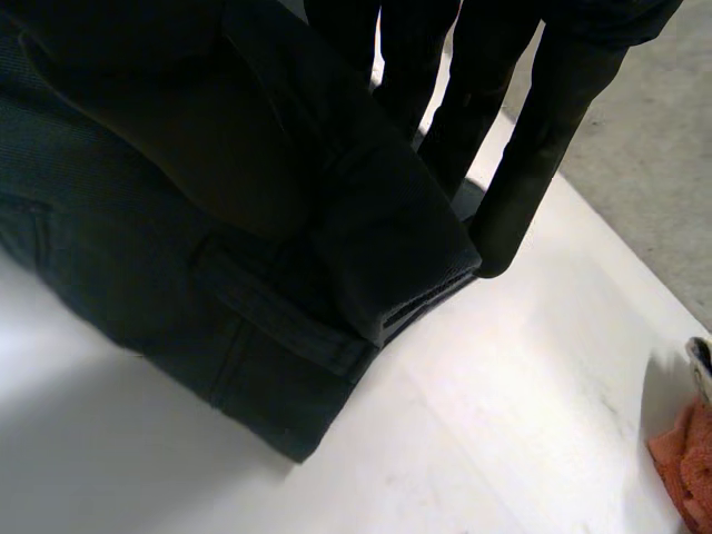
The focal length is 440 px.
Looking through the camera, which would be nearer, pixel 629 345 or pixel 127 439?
pixel 127 439

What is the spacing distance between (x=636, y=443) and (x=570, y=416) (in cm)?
7.4

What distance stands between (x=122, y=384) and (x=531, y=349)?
268 mm

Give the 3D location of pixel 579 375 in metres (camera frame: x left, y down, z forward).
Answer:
(-0.175, 0.086, 0.336)

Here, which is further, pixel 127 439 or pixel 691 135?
pixel 691 135

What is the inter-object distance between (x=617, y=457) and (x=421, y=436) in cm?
17.6

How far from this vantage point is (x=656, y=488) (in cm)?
30.4

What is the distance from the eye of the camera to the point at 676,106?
1.828 feet

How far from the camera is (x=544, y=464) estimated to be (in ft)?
0.839

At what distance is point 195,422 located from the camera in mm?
165

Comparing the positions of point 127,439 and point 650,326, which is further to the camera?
point 650,326

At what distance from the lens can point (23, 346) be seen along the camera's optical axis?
149 millimetres

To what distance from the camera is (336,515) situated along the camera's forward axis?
0.173m

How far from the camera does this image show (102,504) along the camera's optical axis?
0.136 meters

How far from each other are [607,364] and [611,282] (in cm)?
16.2

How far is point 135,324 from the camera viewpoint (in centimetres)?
16.3

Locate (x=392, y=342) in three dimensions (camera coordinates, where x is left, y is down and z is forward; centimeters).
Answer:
(-2.2, 4.4, 24.5)
